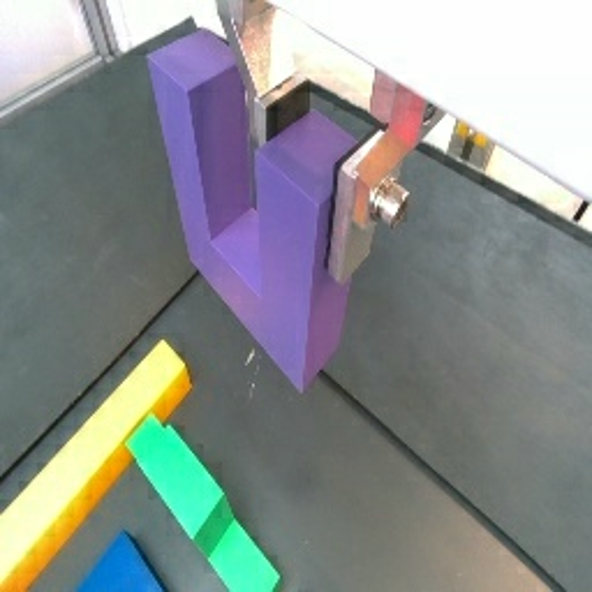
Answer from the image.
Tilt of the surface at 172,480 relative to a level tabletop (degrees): 1
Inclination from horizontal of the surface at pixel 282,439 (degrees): 0
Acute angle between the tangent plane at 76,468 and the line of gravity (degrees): 89
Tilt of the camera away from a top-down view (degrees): 38
